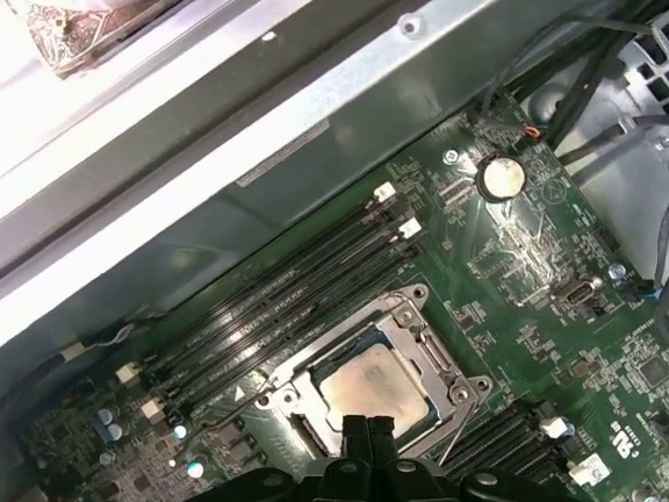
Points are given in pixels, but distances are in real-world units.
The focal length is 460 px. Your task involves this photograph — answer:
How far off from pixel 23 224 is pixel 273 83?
0.168 feet

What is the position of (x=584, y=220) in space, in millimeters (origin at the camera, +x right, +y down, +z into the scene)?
(126, -15, 229)

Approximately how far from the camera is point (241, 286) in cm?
23.0

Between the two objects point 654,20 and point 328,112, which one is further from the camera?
point 654,20

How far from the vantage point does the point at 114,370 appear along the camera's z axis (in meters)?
0.231

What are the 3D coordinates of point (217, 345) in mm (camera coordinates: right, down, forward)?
(-58, 47, 229)

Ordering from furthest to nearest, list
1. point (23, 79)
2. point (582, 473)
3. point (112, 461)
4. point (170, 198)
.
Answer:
point (23, 79) > point (112, 461) > point (582, 473) > point (170, 198)

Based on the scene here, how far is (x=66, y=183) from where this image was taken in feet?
0.268

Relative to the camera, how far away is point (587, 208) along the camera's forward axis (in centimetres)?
22.9

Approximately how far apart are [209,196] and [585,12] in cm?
21.0

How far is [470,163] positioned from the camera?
0.758ft

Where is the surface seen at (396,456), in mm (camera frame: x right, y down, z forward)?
(17, 56, 125)

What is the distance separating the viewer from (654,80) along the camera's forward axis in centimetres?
22.9

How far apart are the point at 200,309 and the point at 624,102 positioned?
251 mm

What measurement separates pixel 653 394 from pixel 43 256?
0.265m

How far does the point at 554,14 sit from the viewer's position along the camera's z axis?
0.180 m

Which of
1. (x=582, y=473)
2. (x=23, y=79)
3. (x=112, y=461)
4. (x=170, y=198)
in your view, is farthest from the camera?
(x=23, y=79)

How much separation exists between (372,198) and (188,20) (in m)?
0.154

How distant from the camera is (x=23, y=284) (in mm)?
82

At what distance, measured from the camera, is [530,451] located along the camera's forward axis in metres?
0.220

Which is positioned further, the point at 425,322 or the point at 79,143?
the point at 79,143

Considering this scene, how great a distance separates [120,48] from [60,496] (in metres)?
0.235

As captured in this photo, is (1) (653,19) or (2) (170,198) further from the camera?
(1) (653,19)
